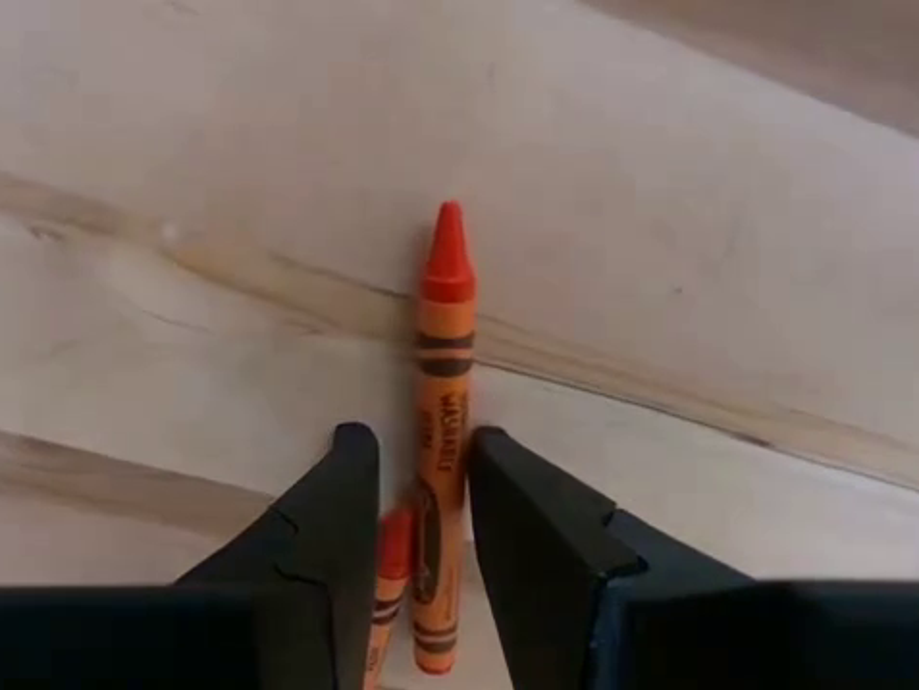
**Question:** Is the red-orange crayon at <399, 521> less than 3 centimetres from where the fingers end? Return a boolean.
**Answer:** True

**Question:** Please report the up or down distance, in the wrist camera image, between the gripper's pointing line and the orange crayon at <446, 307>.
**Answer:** 2.9 centimetres up.

